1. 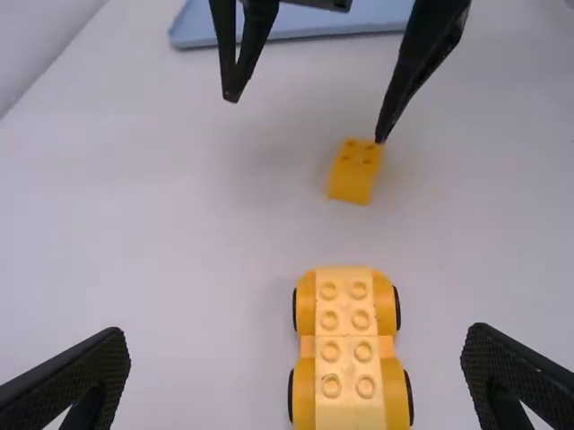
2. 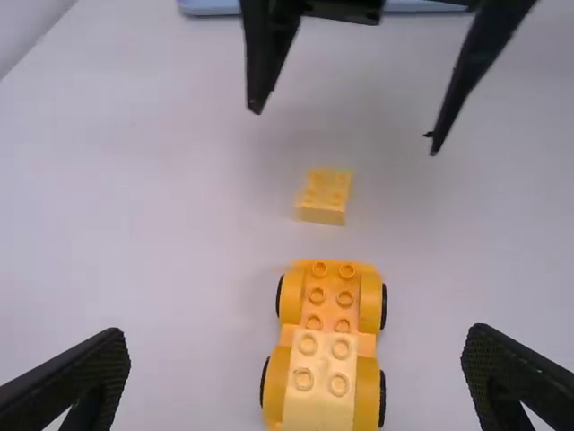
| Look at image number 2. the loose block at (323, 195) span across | 0.035 m |
